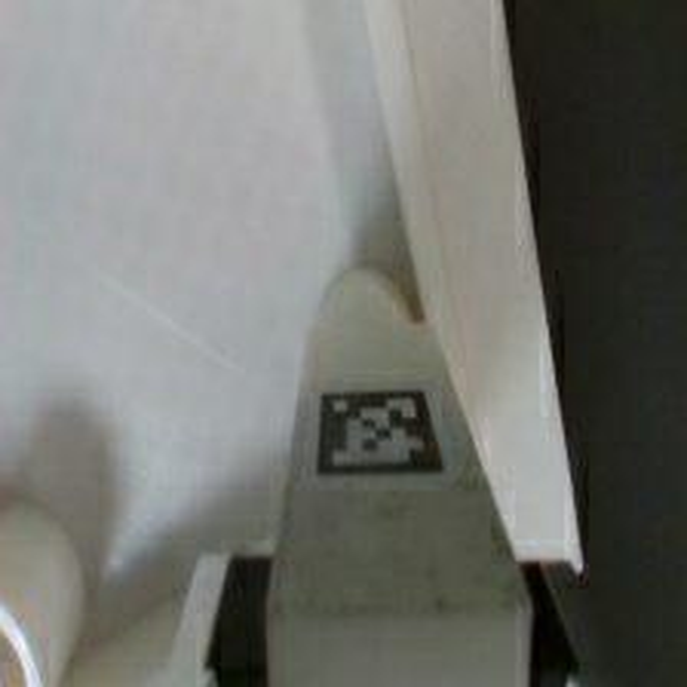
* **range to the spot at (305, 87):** 134 mm
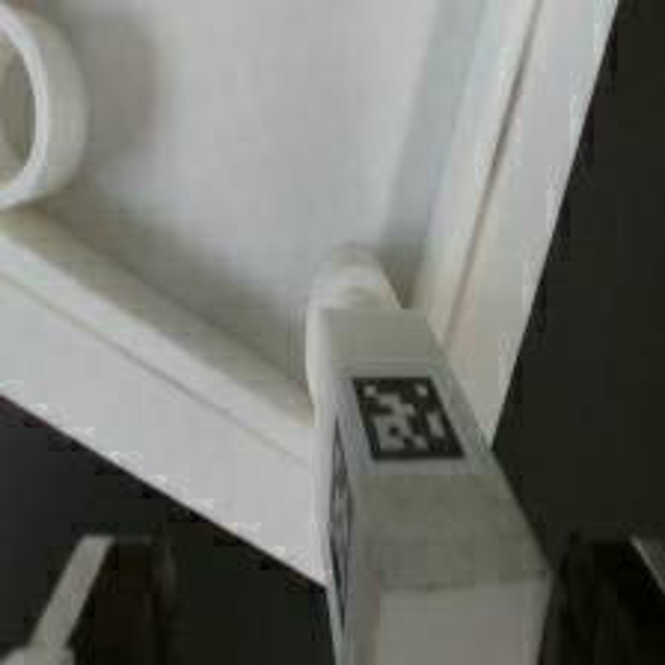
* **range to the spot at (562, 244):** 182 mm
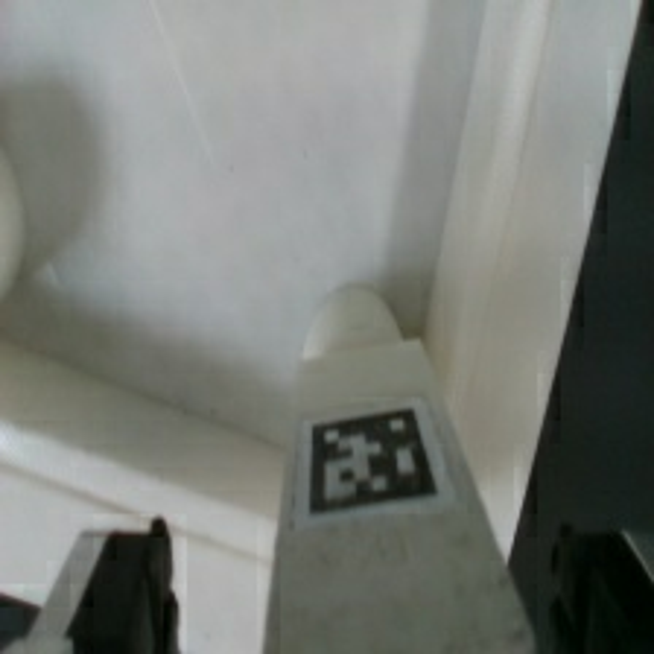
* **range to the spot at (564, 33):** 106 mm
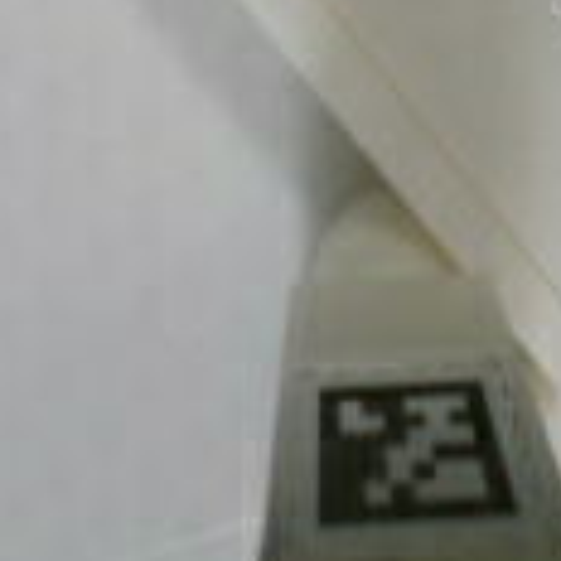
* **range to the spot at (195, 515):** 154 mm
